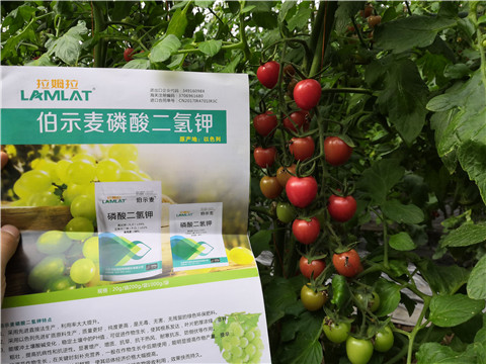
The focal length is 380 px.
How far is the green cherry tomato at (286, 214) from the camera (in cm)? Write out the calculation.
Edge pixels: (285, 203), (285, 223)
True size ≈ 2.4 cm
Size in pixels = 223 − 203 = 20 px
Depth = focal length × true size / size in pixels = 380 × 2.4 / 20 = 45.6 cm
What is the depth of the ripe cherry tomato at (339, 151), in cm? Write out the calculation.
Edge pixels: (335, 136), (335, 165)
True size ≈ 3.2 cm
Size in pixels = 165 − 136 = 29 px
Depth = focal length × true size / size in pixels = 380 × 3.2 / 29 = 41.9 cm
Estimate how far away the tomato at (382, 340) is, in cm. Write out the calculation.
Edge pixels: (385, 326), (384, 352)
True size ≈ 2.9 cm
Size in pixels = √((385 − 384)² + (352 − 326)²) = 26 px
Depth = focal length × true size / size in pixels = 380 × 2.9 / 26 = 42.4 cm
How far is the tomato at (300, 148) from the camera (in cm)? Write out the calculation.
Edge pixels: (288, 147), (314, 147)
True size ≈ 2.9 cm
Size in pixels = 314 − 288 = 26 px
Depth = focal length × true size / size in pixels = 380 × 2.9 / 26 = 42.4 cm
